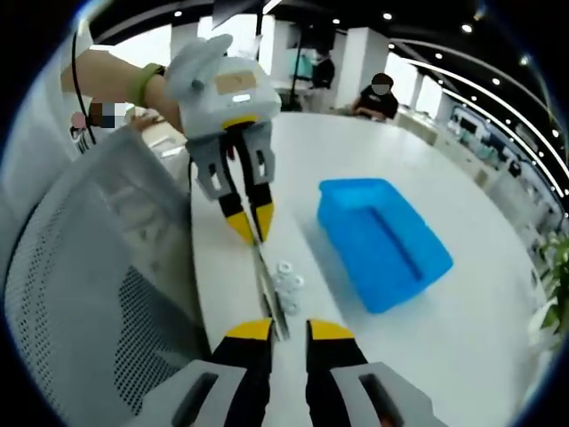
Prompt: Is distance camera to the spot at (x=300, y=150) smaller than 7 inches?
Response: no

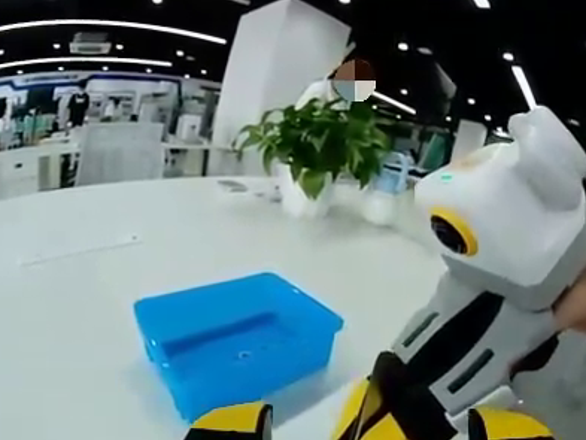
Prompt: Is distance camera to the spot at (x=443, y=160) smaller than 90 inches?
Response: yes

